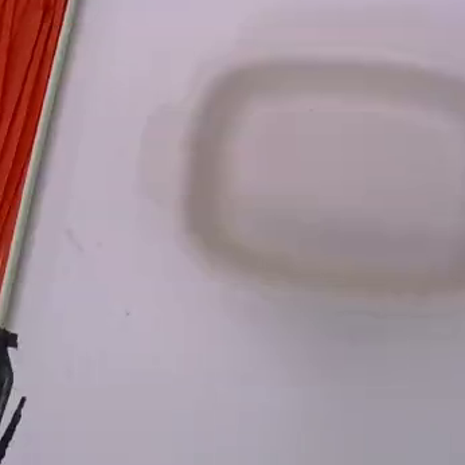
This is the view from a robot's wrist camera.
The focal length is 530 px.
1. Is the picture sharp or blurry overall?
Soft and rather blurry
2. How far to the left or right of where the gripper is pointing is the white dish at <352, 182>?
The TCP must translate sideways to align with the white dish at <352, 182>, by 5.6 cm right.
3. how far is the white dish at <352, 182> in front of gripper along the direction its pointing
The approach depth from the fingertips to the white dish at <352, 182> is about 22.0 cm.
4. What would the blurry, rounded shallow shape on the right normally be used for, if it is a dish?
Holding or serving food
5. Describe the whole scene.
A plain, pale surface with a slight lilac tint fills most of the view, and a blurred, rounded rectangular shape with a greyish-beige rim sits on the right, running off the edge. In the upper left is a bright red-orange, creased or streaked area with a pale border. Dark pieces, perhaps part of the gripper, show at the lower left edge.
